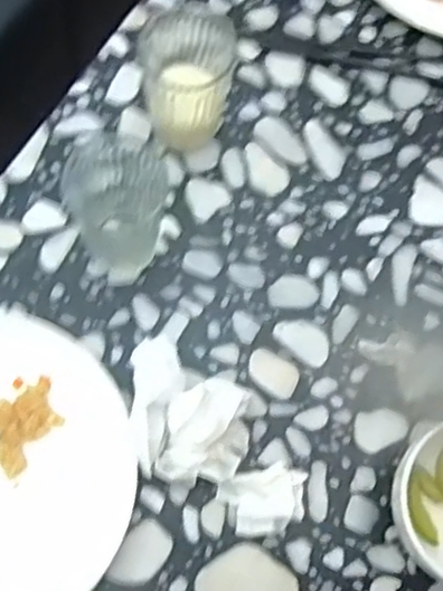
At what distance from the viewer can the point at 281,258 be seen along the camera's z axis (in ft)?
1.915

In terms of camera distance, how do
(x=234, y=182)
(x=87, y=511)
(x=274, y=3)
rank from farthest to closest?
(x=274, y=3), (x=234, y=182), (x=87, y=511)

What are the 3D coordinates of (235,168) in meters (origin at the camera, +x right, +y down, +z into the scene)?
(0.011, -0.101, 0.605)

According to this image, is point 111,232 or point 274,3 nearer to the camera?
point 111,232

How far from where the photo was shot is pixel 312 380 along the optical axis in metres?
0.551

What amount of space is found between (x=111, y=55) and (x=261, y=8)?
0.136 m

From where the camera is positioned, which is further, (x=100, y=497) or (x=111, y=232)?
(x=111, y=232)

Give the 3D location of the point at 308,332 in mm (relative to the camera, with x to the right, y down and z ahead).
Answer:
(65, 29, 562)

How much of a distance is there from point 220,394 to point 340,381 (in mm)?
102

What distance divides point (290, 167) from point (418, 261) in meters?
0.128

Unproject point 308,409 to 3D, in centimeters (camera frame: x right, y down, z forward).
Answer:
(6.4, 8.5, 54.1)

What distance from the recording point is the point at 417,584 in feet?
1.629

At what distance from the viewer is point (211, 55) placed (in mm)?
638

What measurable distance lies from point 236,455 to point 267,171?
236 millimetres

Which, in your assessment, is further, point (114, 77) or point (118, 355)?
point (114, 77)

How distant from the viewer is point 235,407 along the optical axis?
0.506m

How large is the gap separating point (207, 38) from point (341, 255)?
0.216m

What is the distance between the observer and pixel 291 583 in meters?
0.496

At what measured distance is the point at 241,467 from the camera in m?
0.516

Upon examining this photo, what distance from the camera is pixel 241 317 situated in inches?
22.12

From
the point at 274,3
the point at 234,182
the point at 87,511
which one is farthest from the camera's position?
the point at 274,3

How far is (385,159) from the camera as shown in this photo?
61.8 centimetres

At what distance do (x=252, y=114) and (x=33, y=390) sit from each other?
286 millimetres
